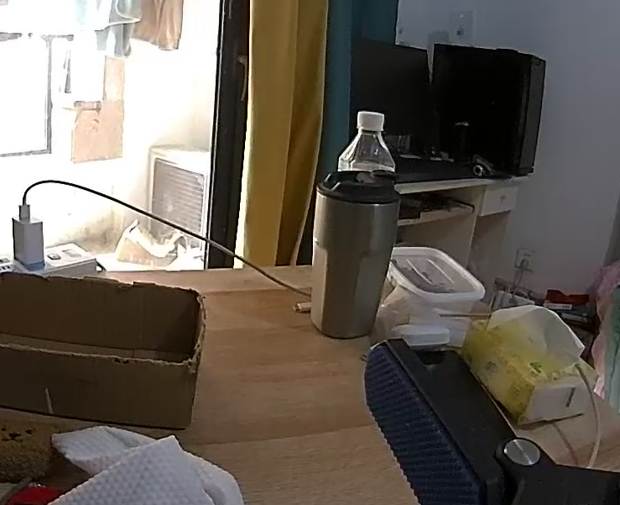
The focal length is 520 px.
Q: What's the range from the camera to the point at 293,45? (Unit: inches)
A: 43.5 inches
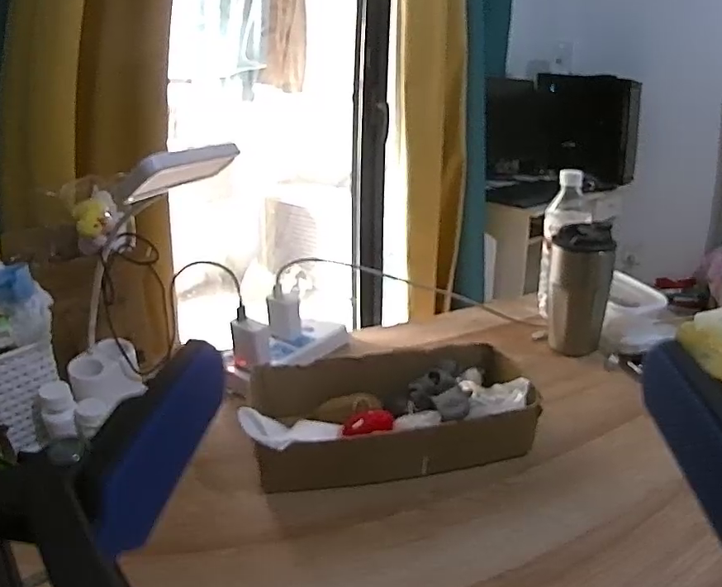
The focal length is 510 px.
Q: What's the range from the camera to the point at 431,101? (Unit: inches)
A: 45.3 inches
